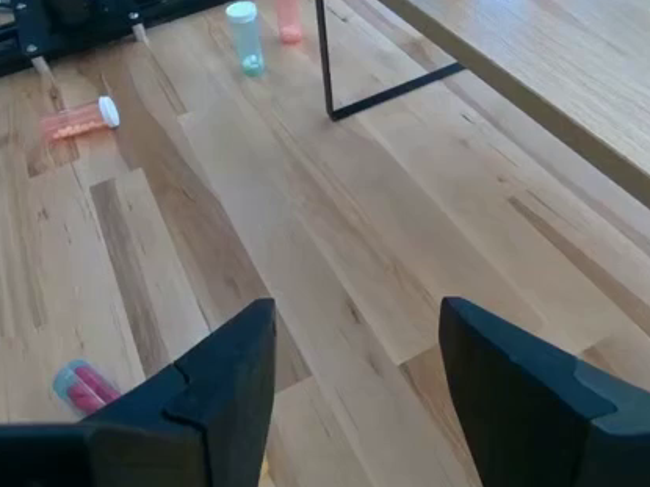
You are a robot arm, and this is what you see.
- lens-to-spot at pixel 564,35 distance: 228 millimetres
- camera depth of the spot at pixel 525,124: 408 millimetres
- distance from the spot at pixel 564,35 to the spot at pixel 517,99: 45 millimetres
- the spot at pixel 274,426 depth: 277 millimetres
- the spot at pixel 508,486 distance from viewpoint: 79 millimetres
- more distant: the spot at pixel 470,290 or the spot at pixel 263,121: The spot at pixel 263,121
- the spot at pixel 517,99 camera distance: 214 millimetres
